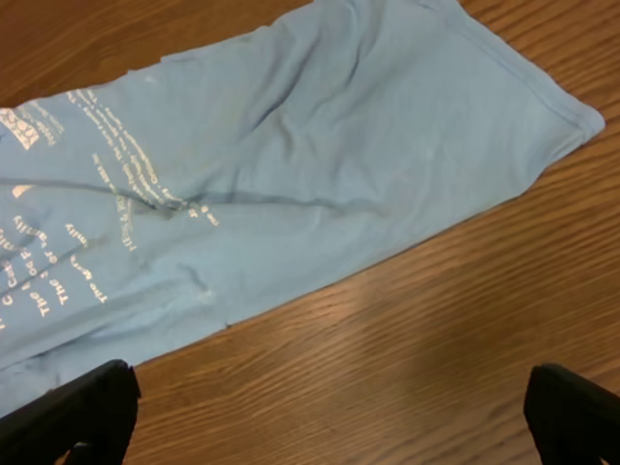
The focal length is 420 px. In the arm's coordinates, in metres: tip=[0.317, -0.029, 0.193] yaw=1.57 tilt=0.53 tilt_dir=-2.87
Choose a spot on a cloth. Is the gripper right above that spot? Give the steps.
Cloth: at (151, 202)
Where the gripper would land: (375, 302)
Error right in the image ≈ -0.178 m
Error up in the image ≈ 0.074 m
Image right, in the arm's axes = (cos(yaw), sin(yaw)) = (cos(1.57), sin(1.57)) = (0.001, 1.000)
Image up, in the arm's axes = (-sin(yaw), cos(yaw)) = (-1.000, 0.001)
Move = error right × image right + error up × image up = -0.178 × (0.001, 1.000) + 0.074 × (-1.000, 0.001) = (-0.074, -0.178) m
New position = tip + move = (0.317, -0.029) + (-0.074, -0.178) = (0.243, -0.207) m
Length of the move = √((-0.074)² + (-0.178)²) = 0.193 m
Lined up (within 0.02 m)? 0.193 ≥ 0.02, so no
